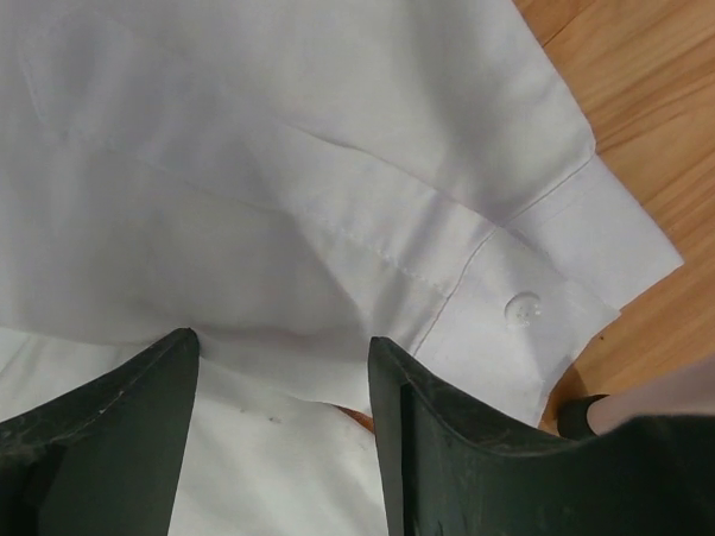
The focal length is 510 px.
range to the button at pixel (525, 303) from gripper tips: 8.1 centimeters
